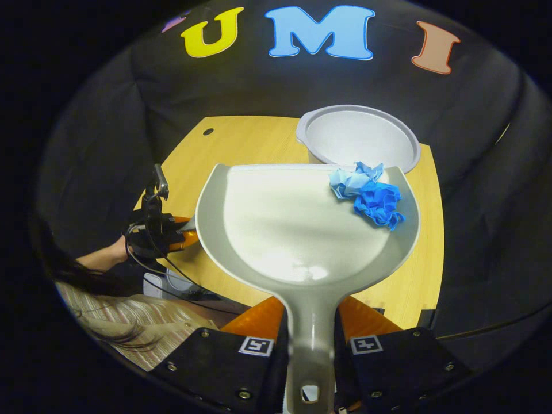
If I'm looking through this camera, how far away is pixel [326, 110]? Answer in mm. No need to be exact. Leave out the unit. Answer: 352
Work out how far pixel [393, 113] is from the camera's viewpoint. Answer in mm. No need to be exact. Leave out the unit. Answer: 531
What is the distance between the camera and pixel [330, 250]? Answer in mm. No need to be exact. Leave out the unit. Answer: 151
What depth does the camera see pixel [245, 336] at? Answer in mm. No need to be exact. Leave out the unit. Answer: 70
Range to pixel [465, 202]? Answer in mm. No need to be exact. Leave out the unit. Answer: 464
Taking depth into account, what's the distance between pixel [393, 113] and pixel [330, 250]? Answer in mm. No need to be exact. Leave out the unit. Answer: 725
